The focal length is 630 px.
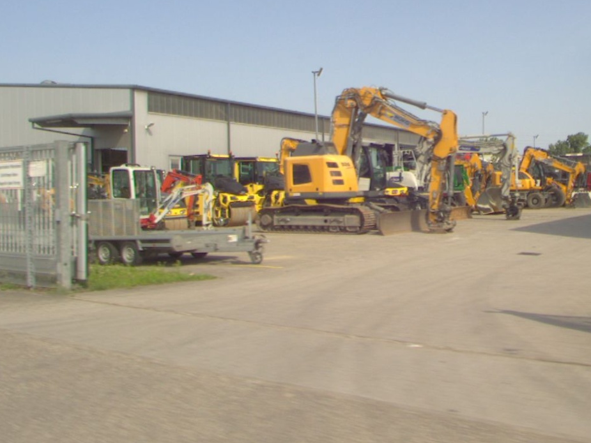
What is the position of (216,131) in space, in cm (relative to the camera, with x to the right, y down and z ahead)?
(-570, -647, 4729)

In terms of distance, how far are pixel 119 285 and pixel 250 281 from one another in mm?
1958

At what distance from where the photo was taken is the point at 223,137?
1889 inches

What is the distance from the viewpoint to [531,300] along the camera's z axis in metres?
7.97

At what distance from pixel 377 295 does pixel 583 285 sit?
313 centimetres

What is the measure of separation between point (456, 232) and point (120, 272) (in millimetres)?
11867

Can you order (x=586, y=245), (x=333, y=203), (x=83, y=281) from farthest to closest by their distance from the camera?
(x=333, y=203) → (x=586, y=245) → (x=83, y=281)

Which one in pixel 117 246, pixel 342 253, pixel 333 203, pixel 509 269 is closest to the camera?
pixel 509 269

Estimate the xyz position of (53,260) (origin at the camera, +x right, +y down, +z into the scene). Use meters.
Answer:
(-3.55, 0.55, 9.93)

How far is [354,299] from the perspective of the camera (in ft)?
28.0

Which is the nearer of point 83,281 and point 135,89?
point 83,281

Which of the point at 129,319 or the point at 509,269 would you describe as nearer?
the point at 129,319

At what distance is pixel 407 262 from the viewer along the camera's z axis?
1246 centimetres

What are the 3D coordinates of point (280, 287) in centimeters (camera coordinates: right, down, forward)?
(-19, 96, 960)

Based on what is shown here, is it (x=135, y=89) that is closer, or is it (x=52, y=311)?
(x=52, y=311)

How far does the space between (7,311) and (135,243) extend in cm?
450

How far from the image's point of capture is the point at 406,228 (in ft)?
67.1

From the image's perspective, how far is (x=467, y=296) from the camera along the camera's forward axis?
837 cm

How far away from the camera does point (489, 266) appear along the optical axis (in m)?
11.7

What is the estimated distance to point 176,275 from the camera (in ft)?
34.6

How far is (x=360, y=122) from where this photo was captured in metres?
21.3

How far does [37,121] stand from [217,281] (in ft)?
115

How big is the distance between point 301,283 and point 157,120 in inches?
1384
